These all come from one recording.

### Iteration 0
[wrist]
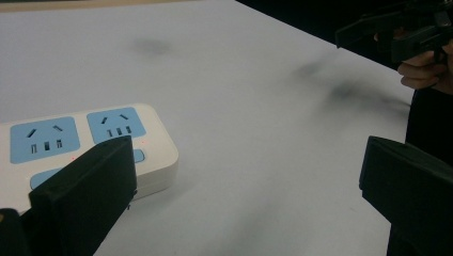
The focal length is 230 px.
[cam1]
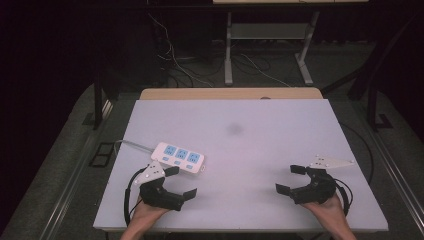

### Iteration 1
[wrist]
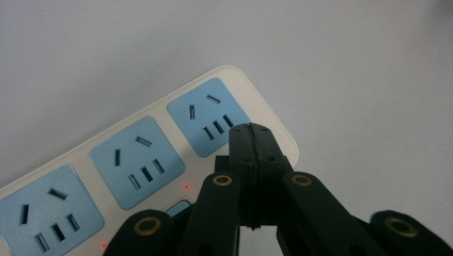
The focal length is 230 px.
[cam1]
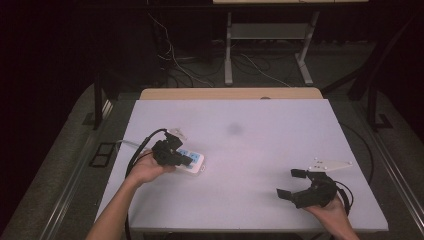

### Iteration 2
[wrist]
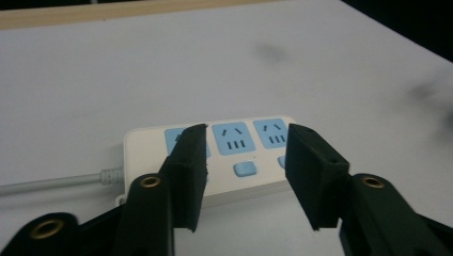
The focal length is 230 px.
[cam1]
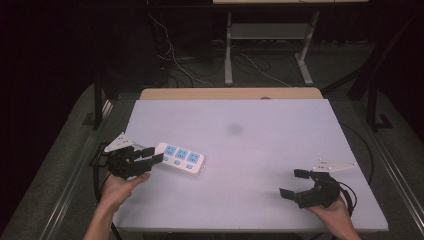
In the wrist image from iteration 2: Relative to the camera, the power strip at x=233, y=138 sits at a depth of 0.21 metres.
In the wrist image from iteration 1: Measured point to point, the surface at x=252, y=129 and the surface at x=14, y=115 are 0.14 metres apart.
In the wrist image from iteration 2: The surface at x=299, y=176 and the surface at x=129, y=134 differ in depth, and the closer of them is the surface at x=299, y=176.
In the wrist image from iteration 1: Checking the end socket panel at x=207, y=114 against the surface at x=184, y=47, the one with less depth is the end socket panel at x=207, y=114.
